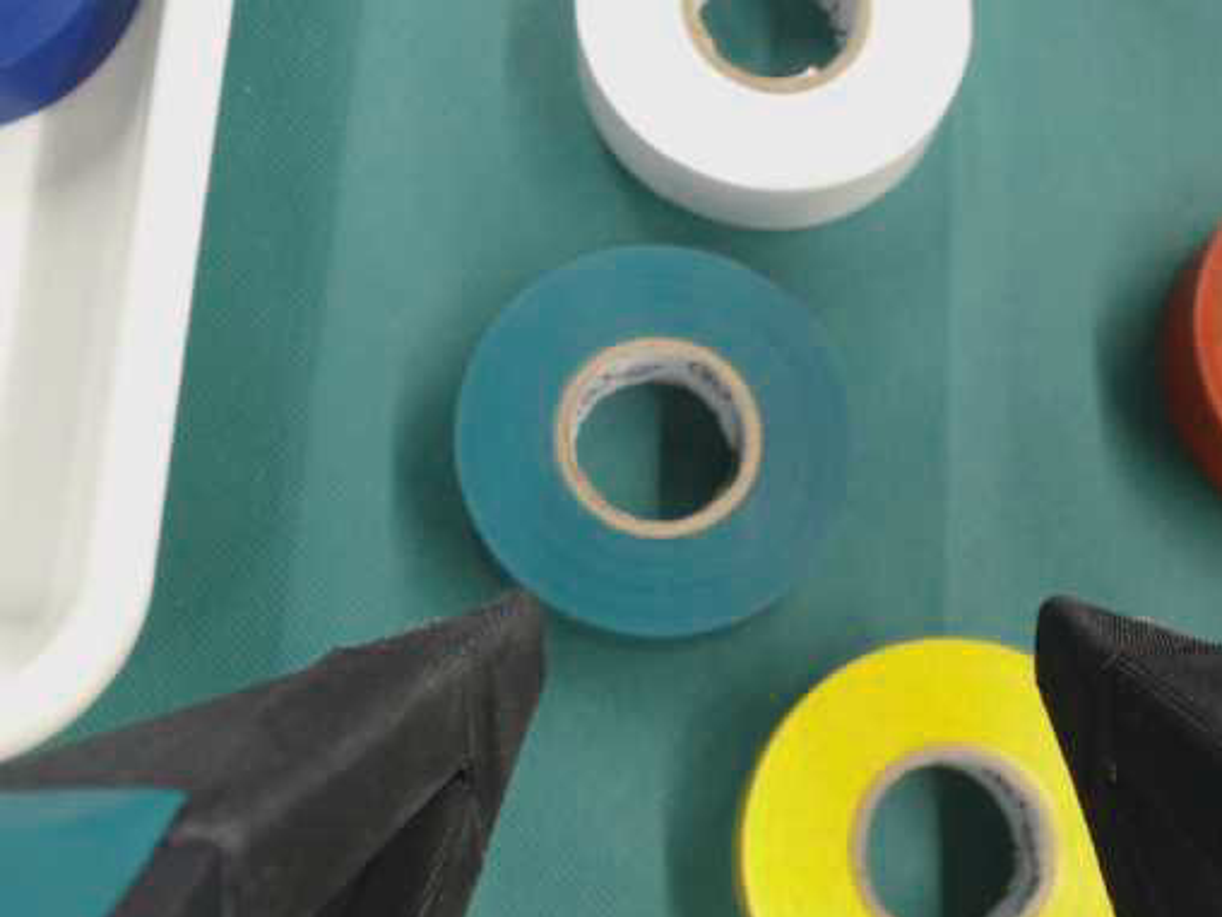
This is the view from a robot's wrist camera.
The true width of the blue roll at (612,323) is 6.9 centimeters.
